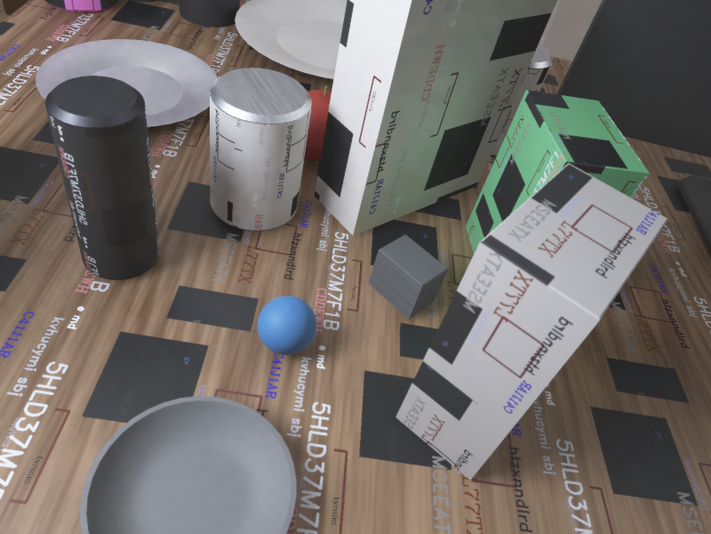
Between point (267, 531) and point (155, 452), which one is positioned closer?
point (267, 531)

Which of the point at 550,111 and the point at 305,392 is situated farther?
the point at 550,111

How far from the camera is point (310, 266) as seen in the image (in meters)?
0.44

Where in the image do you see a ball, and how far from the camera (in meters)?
(287, 325), 0.353 meters

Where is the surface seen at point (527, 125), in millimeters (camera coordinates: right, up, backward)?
(127, 104, -407)

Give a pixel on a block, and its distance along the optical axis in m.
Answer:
[407,276], 0.402 m

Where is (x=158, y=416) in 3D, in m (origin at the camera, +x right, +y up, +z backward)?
(-0.113, -0.086, -0.315)

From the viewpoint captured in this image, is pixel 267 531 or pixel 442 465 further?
pixel 442 465

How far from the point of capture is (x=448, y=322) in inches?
11.28

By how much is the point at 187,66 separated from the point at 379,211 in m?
0.29

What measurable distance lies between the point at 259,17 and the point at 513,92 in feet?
1.27

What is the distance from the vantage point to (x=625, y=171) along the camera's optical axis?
0.36 m

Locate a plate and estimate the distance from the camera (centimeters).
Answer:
(141, 67), 59.3 centimeters

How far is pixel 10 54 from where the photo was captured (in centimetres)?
57.0

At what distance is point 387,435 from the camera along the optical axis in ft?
1.16

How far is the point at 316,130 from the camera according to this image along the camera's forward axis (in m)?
0.50

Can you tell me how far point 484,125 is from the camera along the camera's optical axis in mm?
491

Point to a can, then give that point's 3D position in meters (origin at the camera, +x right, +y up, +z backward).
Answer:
(257, 147), at (-0.070, 0.086, -0.394)

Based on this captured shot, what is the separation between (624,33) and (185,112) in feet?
1.31

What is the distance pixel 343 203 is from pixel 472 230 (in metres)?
0.12

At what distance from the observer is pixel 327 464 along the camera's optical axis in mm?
332
